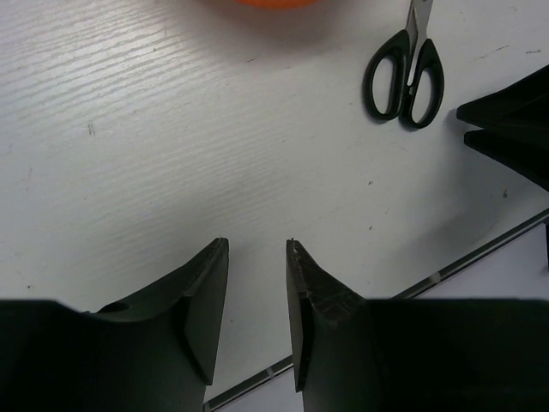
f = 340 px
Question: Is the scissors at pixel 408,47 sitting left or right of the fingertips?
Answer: Right.

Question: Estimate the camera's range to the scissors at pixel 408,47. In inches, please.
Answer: 9.1 inches.

